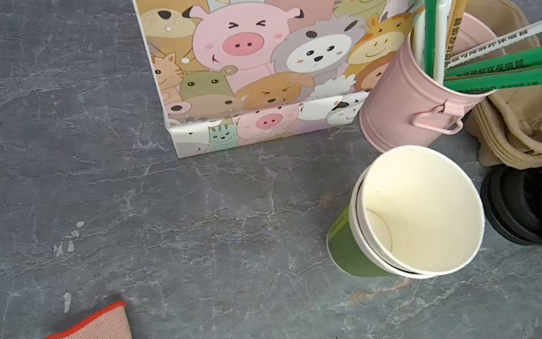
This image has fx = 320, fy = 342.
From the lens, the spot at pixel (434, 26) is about 231 mm away.
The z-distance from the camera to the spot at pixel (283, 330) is 292 mm.
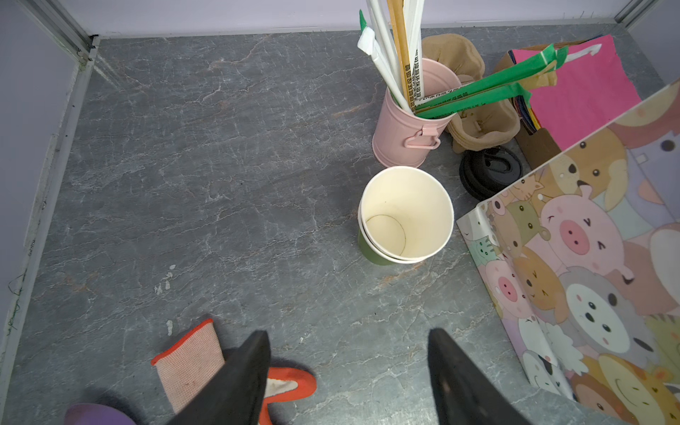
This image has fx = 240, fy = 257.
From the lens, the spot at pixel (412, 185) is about 257 mm away.
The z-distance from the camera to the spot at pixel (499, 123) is 375 mm.
